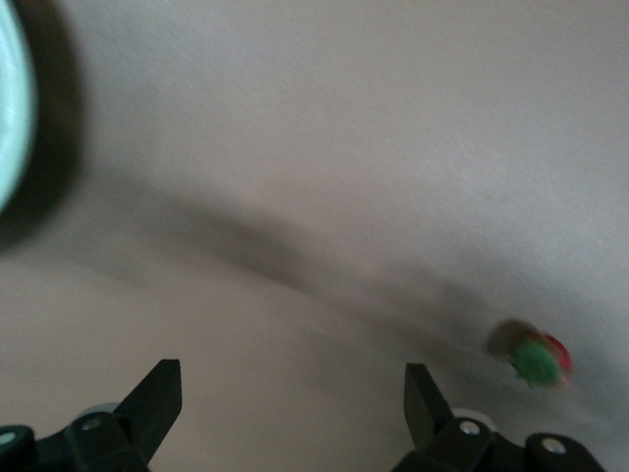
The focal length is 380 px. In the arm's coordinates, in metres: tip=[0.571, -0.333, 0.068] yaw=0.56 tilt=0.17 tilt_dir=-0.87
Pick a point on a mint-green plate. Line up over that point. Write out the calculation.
Mint-green plate: at (18, 112)
Where the gripper would land: (297, 313)
Offset right in the image ≈ -0.126 m
Offset up in the image ≈ 0.117 m
Image right, in the arm's axes = (cos(yaw), sin(yaw)) = (cos(0.56), sin(0.56)) = (0.847, 0.531)
Image up, in the arm's axes = (-sin(yaw), cos(yaw)) = (-0.531, 0.847)
Move = offset right * image right + offset up * image up = -0.126 * (0.847, 0.531) + 0.117 * (-0.531, 0.847) = (-0.169, 0.032) m
New position = tip + move = (0.571, -0.333) + (-0.169, 0.032) = (0.402, -0.301) m
Distance to move = sqrt((-0.169)^2 + 0.032^2) = 0.172 m
Lined up before the move (within 0.02 m)? 0.172 >= 0.02, so no
